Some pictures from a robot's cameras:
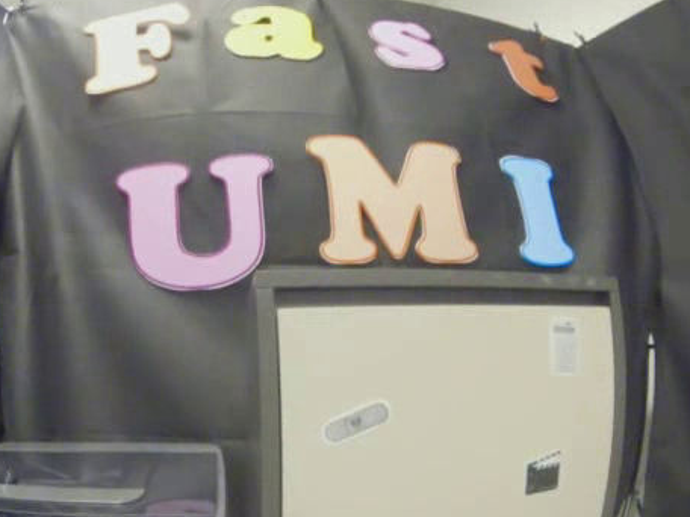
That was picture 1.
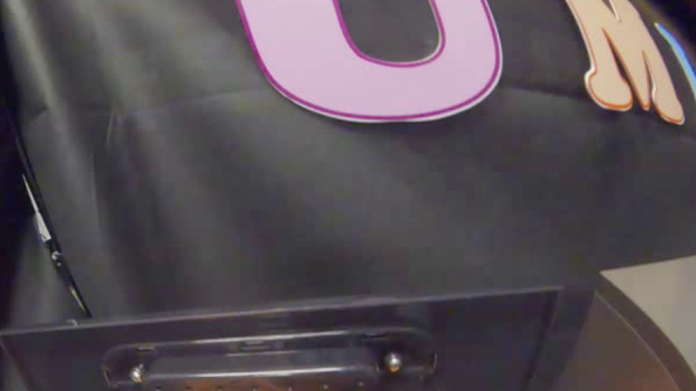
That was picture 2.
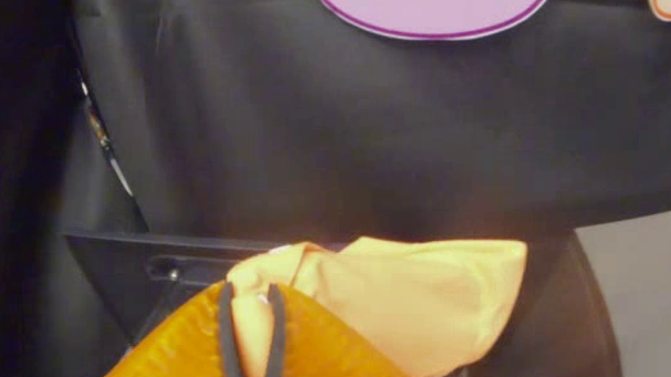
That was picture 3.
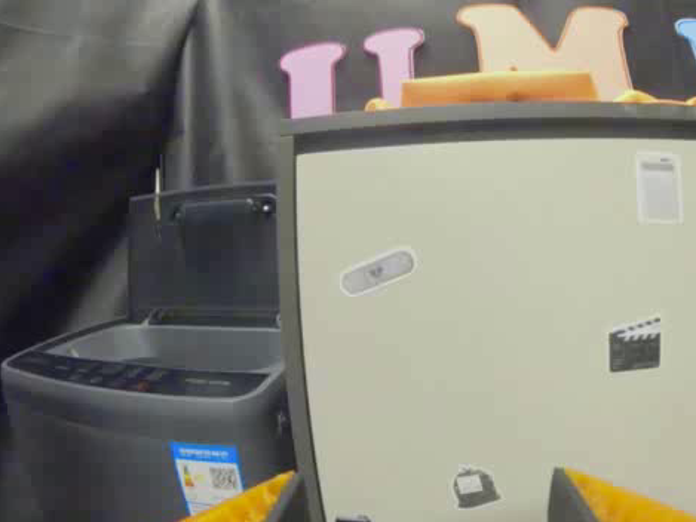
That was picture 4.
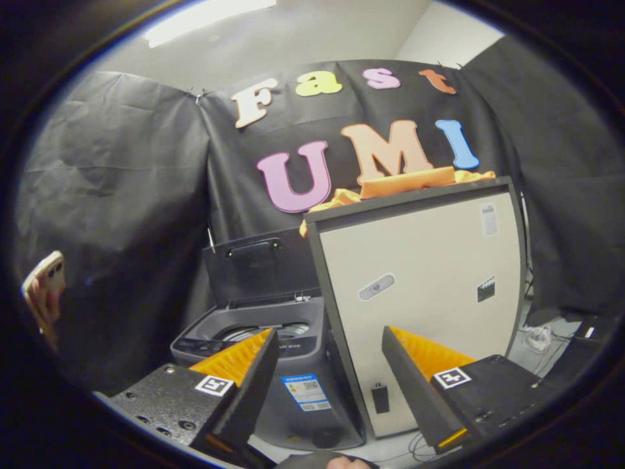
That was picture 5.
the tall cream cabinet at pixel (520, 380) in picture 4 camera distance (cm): 32
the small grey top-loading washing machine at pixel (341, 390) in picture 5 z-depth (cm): 30
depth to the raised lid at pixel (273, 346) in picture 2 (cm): 17
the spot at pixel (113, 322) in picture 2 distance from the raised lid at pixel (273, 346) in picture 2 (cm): 8
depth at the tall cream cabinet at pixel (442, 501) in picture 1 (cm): 34
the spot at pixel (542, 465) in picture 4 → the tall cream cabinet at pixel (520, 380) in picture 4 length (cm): 8
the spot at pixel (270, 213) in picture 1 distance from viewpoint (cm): 88
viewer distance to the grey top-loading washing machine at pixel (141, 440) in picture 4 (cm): 38
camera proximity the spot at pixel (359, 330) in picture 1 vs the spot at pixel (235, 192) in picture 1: spot at pixel (359, 330) in picture 1
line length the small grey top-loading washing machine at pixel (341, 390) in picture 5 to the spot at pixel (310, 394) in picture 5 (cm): 6
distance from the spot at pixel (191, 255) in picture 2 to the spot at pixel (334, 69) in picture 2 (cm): 28
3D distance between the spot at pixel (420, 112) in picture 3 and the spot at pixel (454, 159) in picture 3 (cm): 8
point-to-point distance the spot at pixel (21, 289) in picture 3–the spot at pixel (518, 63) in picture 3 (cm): 60
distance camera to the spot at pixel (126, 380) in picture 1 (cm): 75
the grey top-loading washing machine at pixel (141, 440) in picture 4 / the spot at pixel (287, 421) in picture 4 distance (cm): 14
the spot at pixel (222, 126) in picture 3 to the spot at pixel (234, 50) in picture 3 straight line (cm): 11
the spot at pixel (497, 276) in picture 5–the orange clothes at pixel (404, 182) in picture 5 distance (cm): 24
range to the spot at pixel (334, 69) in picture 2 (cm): 38
